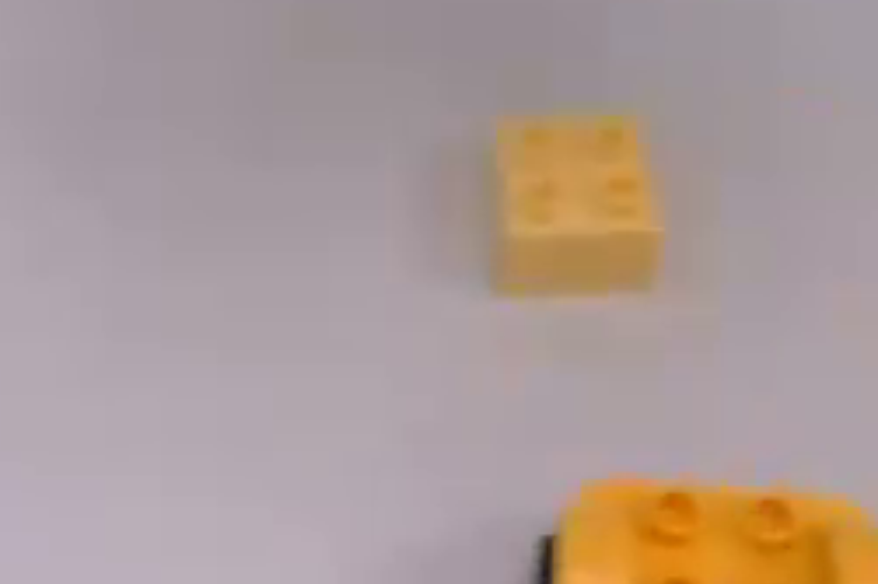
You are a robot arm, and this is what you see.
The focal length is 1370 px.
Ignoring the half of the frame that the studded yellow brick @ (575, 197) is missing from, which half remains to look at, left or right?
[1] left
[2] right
[2] right
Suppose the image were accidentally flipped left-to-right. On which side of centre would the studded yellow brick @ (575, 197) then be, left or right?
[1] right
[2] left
[2] left
